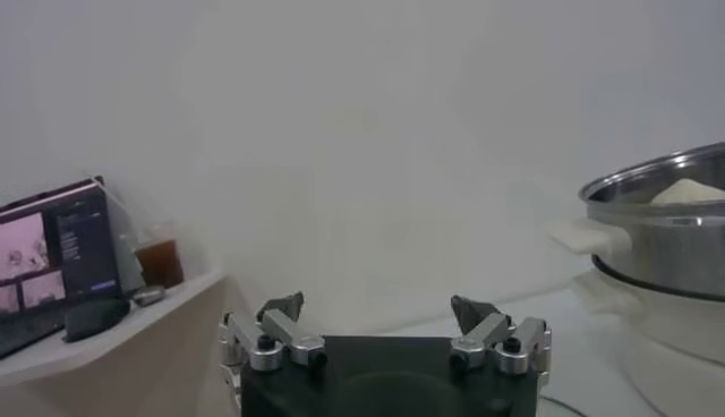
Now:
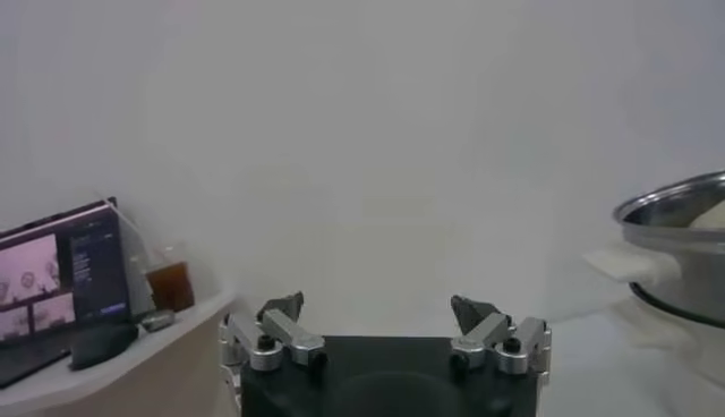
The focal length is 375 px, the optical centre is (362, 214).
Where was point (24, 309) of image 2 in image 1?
[12, 287]
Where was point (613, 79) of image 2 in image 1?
[589, 64]
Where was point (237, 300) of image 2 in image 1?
[227, 278]
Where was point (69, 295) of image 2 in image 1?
[58, 272]
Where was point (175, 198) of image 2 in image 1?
[162, 177]
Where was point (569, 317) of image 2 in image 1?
[542, 291]
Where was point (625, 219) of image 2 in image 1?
[591, 197]
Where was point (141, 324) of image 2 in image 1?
[132, 299]
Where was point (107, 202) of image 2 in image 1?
[94, 180]
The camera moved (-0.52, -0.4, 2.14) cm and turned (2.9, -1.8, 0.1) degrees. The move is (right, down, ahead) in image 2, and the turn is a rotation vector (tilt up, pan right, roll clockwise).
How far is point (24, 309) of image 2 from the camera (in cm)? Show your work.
In image 1: (12, 287)
Lens distortion: small
With the camera's turn undone = (12, 287) rotated by (-2.9, 1.8, -0.1) degrees = (30, 305)
Disparity in x = 30 − 24 = 6 px, too small to triangulate
Depth by eye ≈ 73.3 cm
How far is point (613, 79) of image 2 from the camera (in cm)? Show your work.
In image 1: (589, 64)
Lens distortion: small
With the camera's turn undone = (589, 64) rotated by (-2.9, 1.8, -0.1) degrees = (601, 83)
Disparity in x = 601 − 613 = -12 px
Pixels from centre = 601 − 362 = 239 px
Depth = (focal length × move right − pixels from centre × move ahead) / disparity = (375 × (-0.52) − 239 × 2.14) / (-12) = (-195 − 511.46) / (-12) = -706.46 / (-12) = 58.9 cm
